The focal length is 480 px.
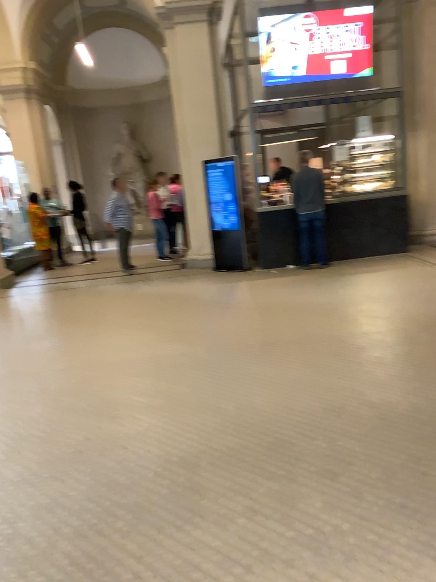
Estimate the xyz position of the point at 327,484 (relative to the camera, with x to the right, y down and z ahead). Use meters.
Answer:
(0.52, 0.93, 2.30)

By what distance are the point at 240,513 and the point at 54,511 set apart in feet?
2.95

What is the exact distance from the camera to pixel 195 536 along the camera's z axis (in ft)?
6.76

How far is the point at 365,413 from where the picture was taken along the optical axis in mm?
2916

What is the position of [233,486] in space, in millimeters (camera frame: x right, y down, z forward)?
(73, 961, 2357)

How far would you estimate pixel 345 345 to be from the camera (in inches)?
160

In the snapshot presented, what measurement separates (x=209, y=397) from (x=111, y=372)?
1052 mm

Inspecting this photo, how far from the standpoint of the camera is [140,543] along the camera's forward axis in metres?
2.05

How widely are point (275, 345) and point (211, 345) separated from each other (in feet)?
1.90

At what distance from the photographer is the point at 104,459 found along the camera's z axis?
8.91 ft

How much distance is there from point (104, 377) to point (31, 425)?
775 millimetres

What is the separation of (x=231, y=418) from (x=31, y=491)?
120 cm

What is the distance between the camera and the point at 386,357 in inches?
147

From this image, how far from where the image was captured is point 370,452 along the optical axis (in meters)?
2.52

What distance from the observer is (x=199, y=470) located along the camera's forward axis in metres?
2.52

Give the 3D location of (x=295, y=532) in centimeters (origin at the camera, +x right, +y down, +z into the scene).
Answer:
(32, 102, 203)

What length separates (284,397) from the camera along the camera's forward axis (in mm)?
3234
